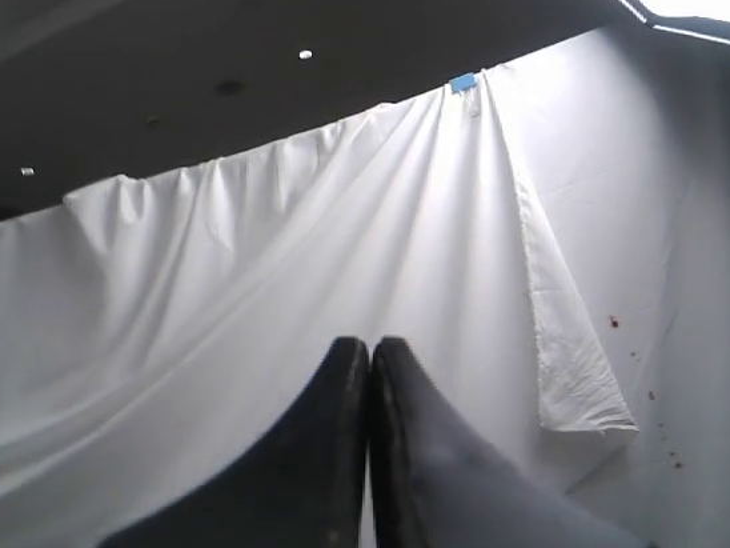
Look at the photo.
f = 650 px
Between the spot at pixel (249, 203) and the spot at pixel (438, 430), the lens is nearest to the spot at pixel (438, 430).
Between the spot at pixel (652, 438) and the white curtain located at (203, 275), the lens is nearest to the spot at pixel (652, 438).
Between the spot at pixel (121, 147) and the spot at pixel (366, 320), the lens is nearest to the spot at pixel (366, 320).
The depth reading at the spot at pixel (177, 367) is 4 ft.
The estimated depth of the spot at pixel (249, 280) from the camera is 4 ft.
